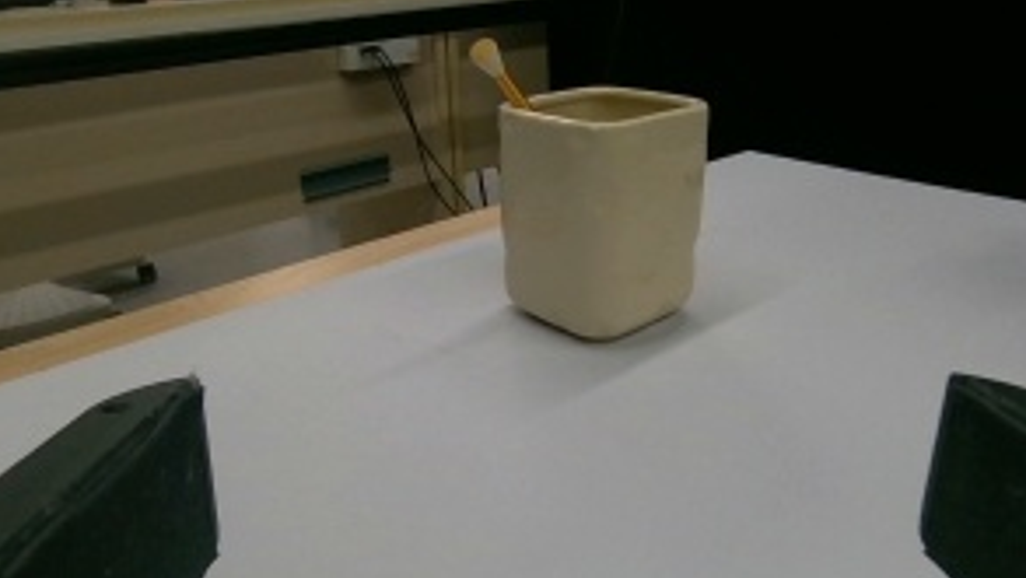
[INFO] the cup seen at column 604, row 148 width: 0.096 m
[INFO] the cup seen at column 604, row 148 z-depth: 0.328 m
